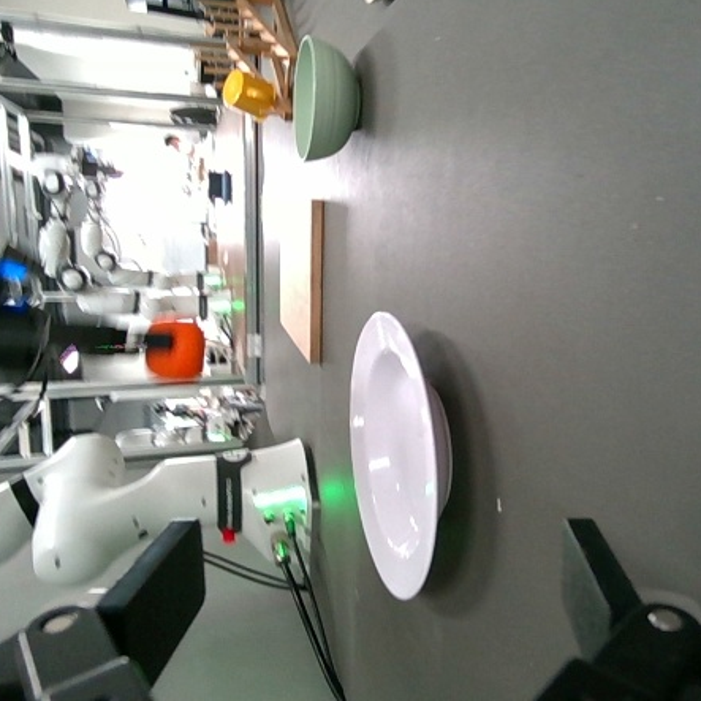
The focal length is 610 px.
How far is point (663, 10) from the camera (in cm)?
24.0
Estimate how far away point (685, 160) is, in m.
0.23
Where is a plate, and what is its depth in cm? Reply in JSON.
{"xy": [401, 451], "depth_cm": 51.4}
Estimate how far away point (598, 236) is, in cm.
28.3
